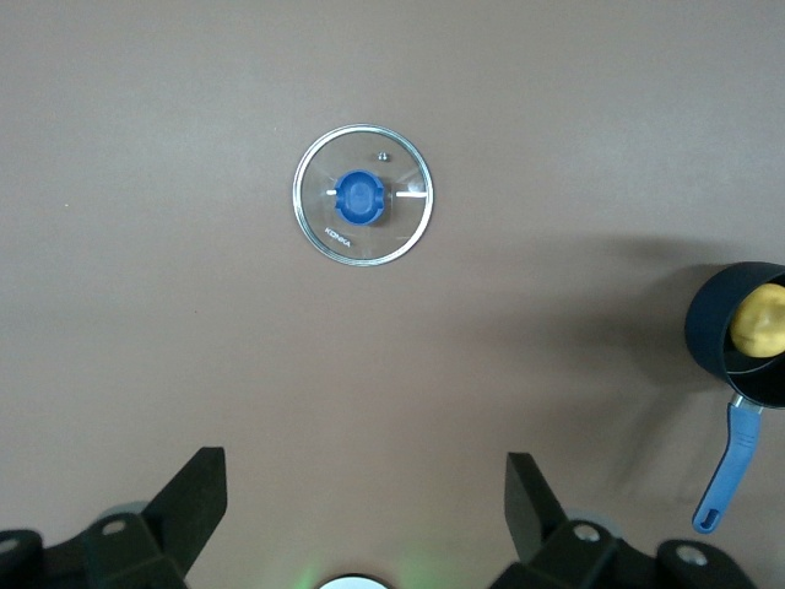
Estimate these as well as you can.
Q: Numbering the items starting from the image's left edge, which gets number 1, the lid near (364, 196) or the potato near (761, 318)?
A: the lid
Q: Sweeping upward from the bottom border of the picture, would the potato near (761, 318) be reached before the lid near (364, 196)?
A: yes
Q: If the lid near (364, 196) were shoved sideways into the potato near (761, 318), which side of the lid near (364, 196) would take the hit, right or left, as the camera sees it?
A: right
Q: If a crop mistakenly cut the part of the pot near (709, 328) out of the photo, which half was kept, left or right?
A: left
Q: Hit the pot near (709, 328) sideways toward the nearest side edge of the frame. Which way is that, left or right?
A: right
